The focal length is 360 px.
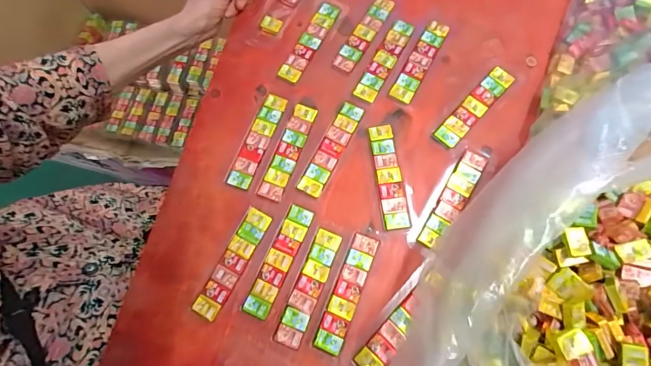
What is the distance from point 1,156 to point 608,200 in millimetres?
586

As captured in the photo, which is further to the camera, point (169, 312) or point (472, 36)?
point (472, 36)

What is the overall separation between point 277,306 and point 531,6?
1.572 feet

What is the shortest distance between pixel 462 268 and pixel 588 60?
0.285 m

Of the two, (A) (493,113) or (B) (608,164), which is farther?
(A) (493,113)

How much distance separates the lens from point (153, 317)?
373 mm

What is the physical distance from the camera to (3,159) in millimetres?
347

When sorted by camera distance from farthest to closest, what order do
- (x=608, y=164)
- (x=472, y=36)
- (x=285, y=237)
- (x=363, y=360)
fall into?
1. (x=472, y=36)
2. (x=285, y=237)
3. (x=363, y=360)
4. (x=608, y=164)

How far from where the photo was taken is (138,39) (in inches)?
16.12

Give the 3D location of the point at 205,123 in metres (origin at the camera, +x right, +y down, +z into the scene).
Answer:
(-0.144, -0.072, 0.432)

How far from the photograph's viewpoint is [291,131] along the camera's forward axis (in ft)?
1.359

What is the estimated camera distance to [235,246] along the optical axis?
0.379 metres

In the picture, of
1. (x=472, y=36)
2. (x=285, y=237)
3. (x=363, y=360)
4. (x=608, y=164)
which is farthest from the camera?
(x=472, y=36)

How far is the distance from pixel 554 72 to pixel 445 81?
126 mm

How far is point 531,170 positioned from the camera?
1.037 feet

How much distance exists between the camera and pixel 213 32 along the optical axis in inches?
18.00

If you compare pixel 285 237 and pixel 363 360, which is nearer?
pixel 363 360

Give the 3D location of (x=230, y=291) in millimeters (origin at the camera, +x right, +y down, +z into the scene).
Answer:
(-97, 111, 367)

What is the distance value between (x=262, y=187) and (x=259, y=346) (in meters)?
0.162

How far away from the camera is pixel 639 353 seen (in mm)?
285

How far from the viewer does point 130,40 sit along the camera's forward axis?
0.408 m

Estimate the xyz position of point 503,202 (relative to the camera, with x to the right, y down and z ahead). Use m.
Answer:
(0.163, 0.018, 0.328)

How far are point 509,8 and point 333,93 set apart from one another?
0.833 ft
